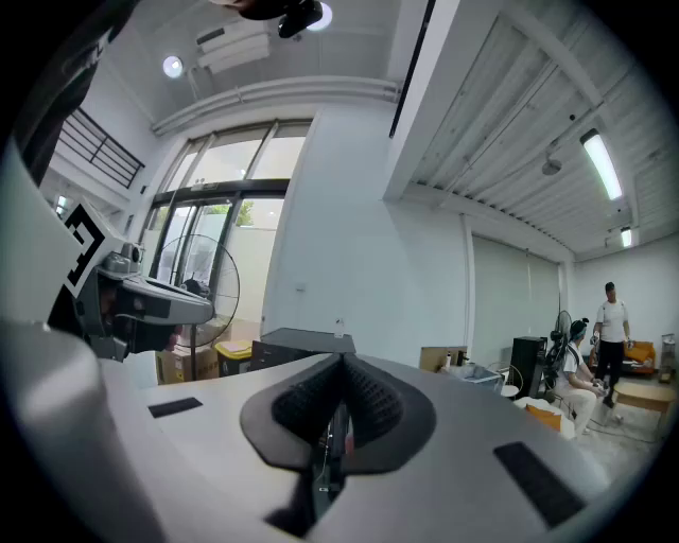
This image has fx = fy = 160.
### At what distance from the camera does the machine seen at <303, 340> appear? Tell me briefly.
0.99 m from the camera.

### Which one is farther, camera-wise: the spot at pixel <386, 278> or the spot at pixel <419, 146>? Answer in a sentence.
The spot at pixel <386, 278> is more distant.

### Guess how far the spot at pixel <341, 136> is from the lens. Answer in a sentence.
The spot at pixel <341, 136> sits about 2.14 m away.

